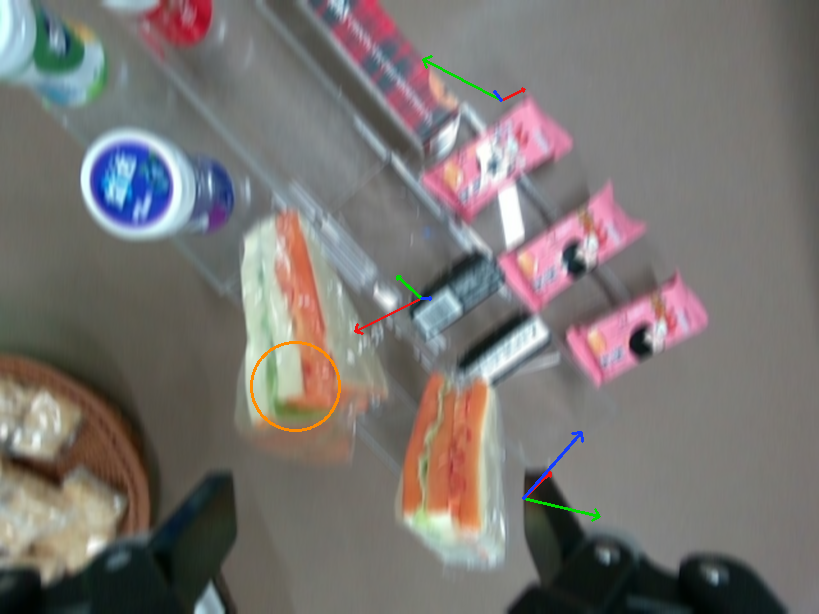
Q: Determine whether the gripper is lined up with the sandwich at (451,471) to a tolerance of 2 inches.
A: No.
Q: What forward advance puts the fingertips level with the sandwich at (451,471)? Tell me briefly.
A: 4.7 inches ahead.
